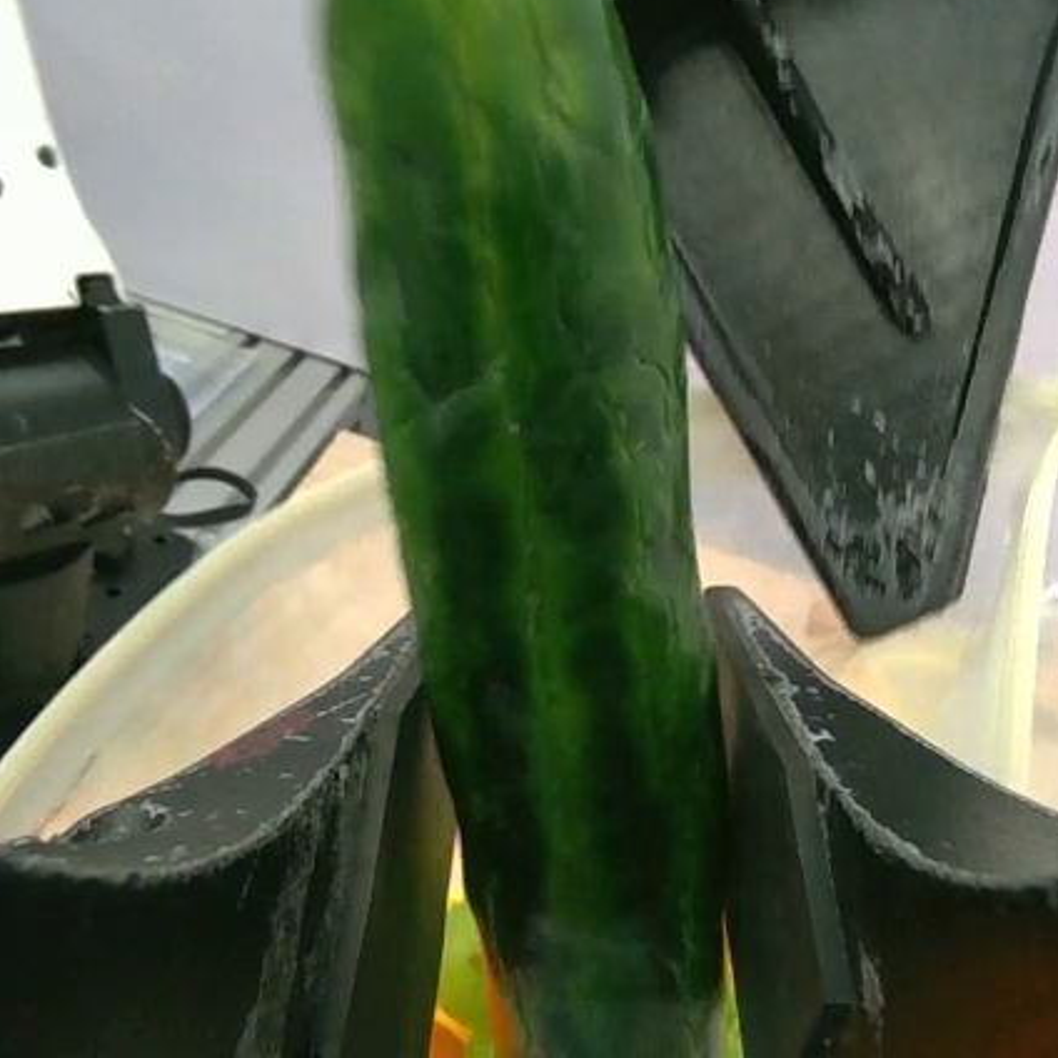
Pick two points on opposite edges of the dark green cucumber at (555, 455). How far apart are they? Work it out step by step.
Real span: about 2.6 cm
Opposite edges: (387, 479), (684, 437)
Apparent span = sqrt((684 - 387)^2 + (479 - 437)^2) = 300 px
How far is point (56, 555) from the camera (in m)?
0.355
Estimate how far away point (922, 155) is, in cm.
11.9
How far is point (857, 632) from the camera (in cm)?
12.4
